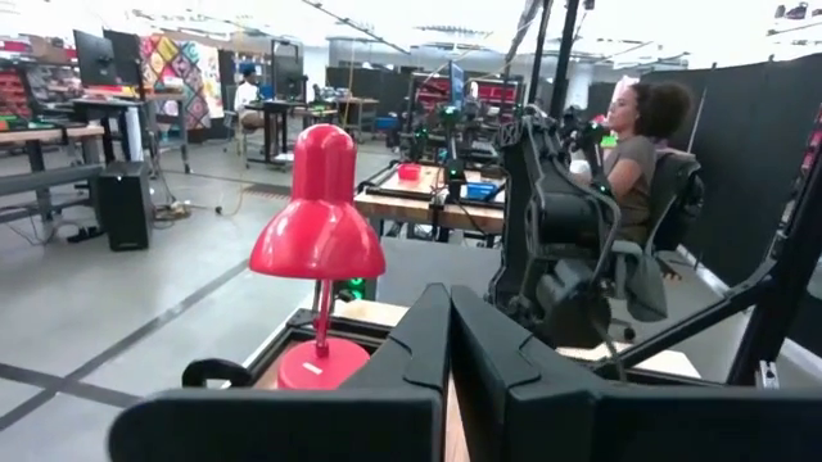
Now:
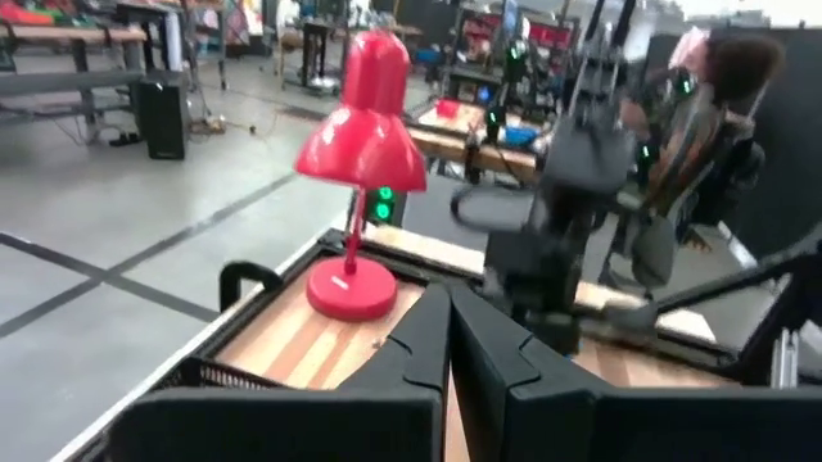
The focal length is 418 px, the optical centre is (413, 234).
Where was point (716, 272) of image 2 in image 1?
[693, 301]
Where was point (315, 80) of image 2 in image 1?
[278, 155]
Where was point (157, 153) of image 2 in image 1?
[119, 244]
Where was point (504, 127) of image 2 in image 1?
[465, 184]
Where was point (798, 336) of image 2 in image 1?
[776, 364]
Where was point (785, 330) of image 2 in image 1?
[763, 362]
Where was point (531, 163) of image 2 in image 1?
[496, 216]
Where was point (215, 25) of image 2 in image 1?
[175, 113]
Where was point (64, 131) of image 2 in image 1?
[18, 233]
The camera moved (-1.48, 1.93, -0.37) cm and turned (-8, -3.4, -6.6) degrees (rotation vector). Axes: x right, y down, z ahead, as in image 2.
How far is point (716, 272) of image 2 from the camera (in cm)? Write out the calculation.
Match in image 1: (693, 301)
Lens distortion: small
With the camera's turn undone = (693, 301) rotated by (8, 3.4, 6.6) degrees = (718, 278)
Parallax in y = 278 - 272 = 6 px, too small to triangulate
Depth by eye ≈ 308.9 cm
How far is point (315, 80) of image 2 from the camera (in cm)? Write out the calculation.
Match in image 1: (278, 155)
Lens distortion: small
With the camera's turn undone = (278, 155) rotated by (8, 3.4, 6.6) degrees = (314, 80)
Parallax in x = 314 - 315 = -1 px, too small to triangulate
Depth by eye ≈ 602.8 cm
